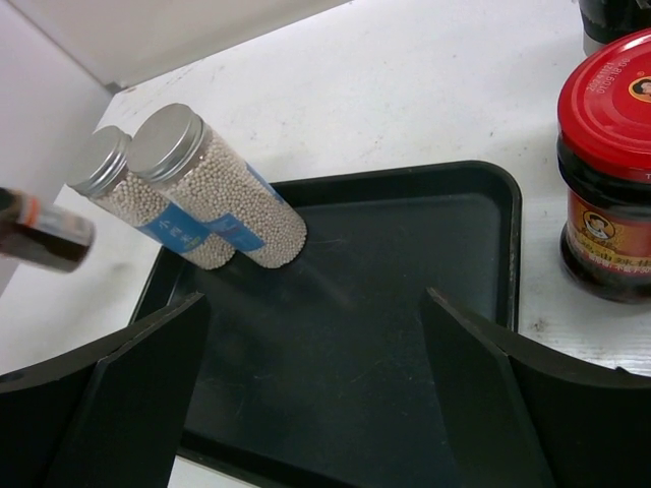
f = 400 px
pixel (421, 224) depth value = 0.312 m
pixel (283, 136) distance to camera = 0.450 m
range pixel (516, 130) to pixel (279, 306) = 0.239 m
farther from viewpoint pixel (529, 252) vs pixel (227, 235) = pixel (227, 235)
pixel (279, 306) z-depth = 0.341 m
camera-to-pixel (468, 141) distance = 0.329 m
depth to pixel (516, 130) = 0.312 m
